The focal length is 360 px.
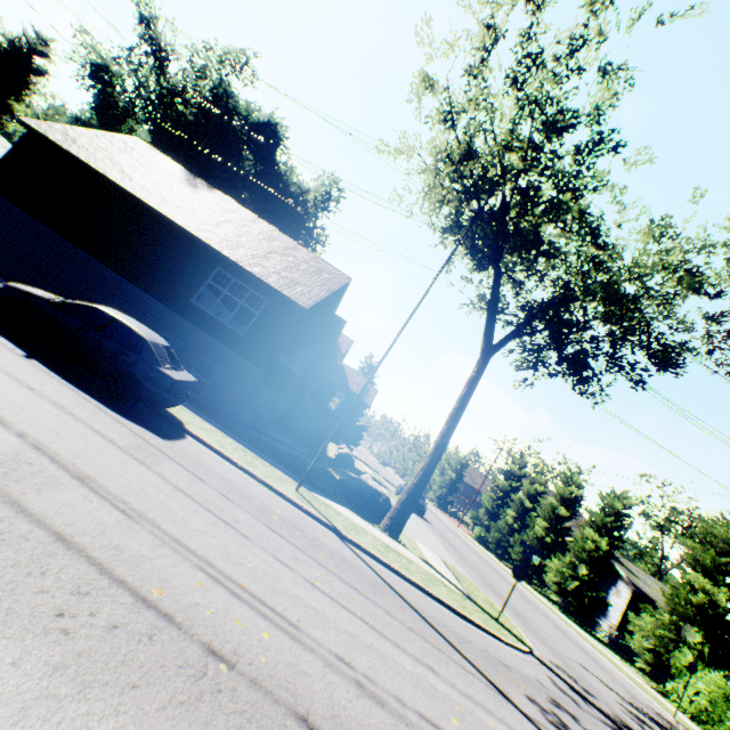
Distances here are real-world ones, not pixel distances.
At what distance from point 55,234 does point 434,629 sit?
21.3 meters

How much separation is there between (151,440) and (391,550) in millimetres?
7678

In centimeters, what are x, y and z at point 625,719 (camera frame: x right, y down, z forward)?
(731, 994, 1024)

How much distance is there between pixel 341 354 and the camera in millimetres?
34531

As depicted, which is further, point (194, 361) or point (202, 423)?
point (194, 361)

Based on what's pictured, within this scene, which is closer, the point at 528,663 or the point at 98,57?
the point at 528,663

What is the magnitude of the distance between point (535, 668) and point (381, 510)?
7298 millimetres

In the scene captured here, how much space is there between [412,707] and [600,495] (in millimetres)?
31943

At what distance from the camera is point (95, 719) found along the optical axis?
231 cm

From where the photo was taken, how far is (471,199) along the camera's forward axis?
1598cm

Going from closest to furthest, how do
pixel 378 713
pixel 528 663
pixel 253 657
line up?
pixel 253 657 → pixel 378 713 → pixel 528 663

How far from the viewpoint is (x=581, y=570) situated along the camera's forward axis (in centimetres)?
2722

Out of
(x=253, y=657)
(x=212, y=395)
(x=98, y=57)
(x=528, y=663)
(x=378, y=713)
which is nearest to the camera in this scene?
(x=253, y=657)

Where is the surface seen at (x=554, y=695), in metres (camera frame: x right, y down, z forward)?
(4.33, 7.53, 8.32)

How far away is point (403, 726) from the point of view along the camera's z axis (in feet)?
13.4

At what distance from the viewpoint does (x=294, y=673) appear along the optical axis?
3781 mm

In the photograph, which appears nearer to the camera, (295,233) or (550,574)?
(550,574)

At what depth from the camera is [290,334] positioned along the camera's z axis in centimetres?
1920

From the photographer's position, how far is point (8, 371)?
6309 millimetres

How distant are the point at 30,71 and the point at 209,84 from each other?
35.8 m

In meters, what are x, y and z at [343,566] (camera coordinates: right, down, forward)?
(-0.44, 4.23, 7.67)

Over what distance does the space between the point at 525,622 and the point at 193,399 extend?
16.5 meters

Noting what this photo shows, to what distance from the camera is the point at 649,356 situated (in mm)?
15312
